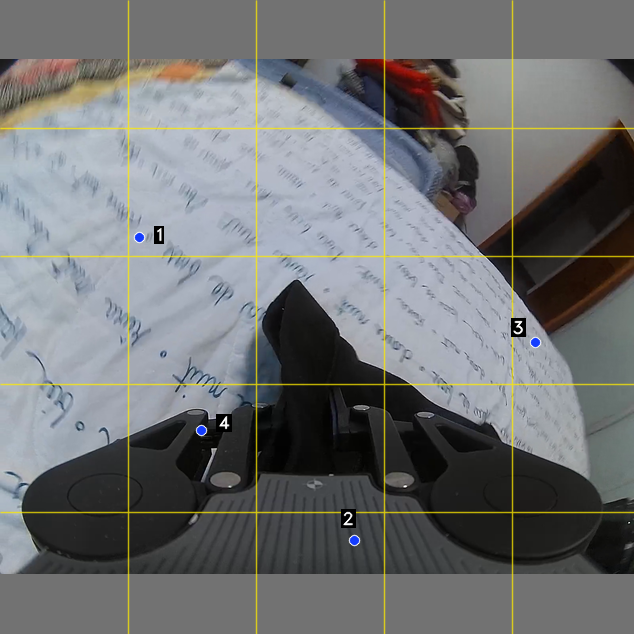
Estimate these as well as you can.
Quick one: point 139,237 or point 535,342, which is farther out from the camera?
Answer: point 535,342
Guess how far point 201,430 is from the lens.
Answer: around 8.6cm
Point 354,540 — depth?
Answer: around 4.2cm
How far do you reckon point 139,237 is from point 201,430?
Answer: around 17.3cm
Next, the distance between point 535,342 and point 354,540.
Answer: around 71.5cm
